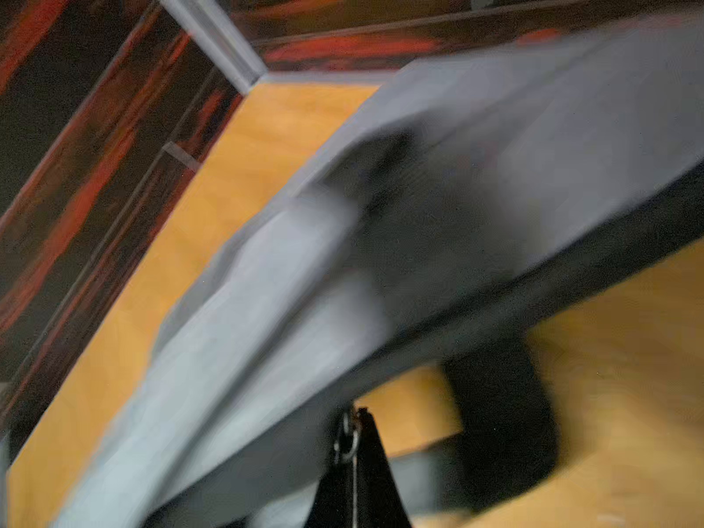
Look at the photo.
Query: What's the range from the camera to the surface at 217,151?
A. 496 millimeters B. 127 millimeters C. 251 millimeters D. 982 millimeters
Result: A
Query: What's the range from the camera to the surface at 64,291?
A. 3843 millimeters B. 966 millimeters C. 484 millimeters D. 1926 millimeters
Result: C
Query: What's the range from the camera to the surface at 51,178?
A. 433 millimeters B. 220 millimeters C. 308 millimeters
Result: A
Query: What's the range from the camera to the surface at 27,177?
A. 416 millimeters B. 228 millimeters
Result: A
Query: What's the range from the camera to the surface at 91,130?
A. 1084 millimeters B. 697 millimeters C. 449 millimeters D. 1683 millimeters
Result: C
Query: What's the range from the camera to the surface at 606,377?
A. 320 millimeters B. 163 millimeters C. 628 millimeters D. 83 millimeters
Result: B
